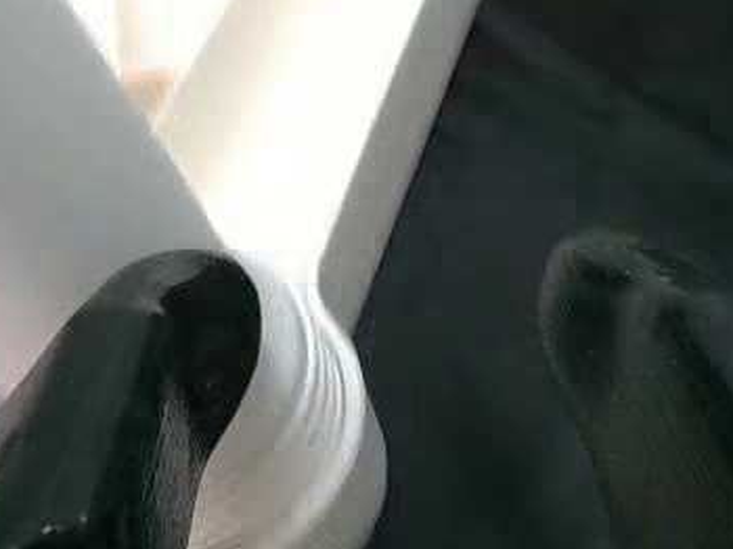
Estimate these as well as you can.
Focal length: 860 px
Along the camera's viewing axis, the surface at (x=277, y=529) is 4.8 inches out.
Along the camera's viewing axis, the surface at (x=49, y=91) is 3.0 inches out.
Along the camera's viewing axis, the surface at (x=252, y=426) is 4.3 inches out.
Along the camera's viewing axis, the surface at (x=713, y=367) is 2.7 inches out.
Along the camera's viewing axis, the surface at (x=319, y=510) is 5.0 inches out.
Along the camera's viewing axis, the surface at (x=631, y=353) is 3.3 inches out.
